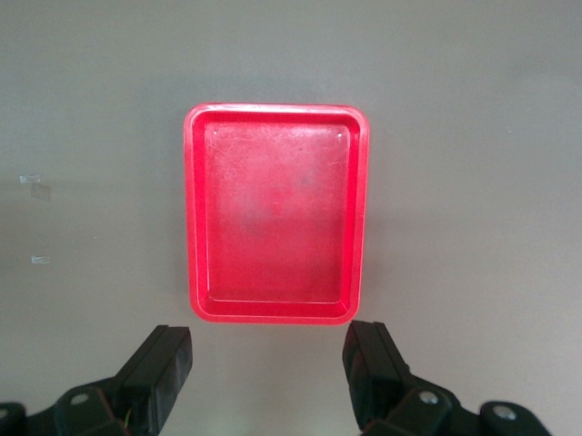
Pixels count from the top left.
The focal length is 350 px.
Say how far the red tray located at <275, 213> is from the spot at <207, 228>. Round it.
=> Around 11 cm
What depth would a depth sensor at the camera report for the red tray located at <275, 213>? Round it.
=> Around 55 cm
Find the real distance, not the image one, between the spot at <16, 382> and the spot at <294, 361>. Round it.
=> Around 49 cm
Does the camera see the spot at <16, 382> at a greater distance than the spot at <325, 66>?
=> Yes
Estimate depth: the spot at <294, 361>. Round it.
=> Around 60 cm
